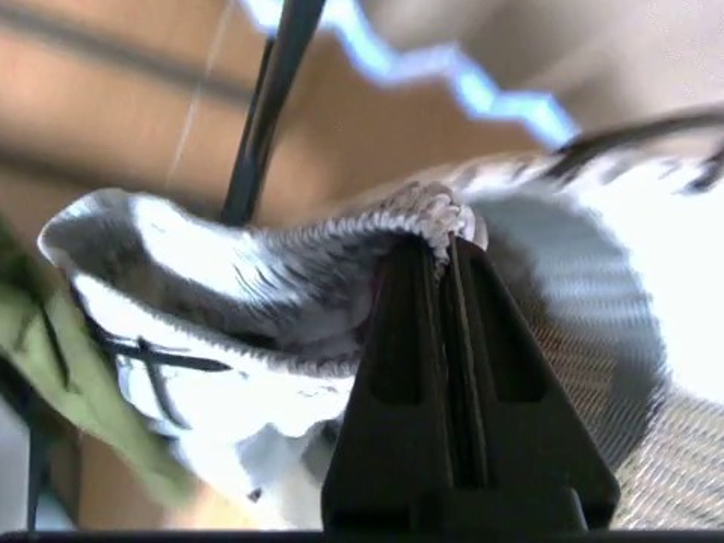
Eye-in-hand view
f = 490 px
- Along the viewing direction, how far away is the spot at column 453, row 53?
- About 0.75 m
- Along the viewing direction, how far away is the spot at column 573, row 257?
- About 0.58 m
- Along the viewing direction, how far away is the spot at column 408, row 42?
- About 0.74 m
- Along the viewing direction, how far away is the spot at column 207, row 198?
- About 0.66 m
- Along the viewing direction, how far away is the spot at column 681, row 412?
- About 0.52 m
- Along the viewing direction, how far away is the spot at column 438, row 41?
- About 0.73 m
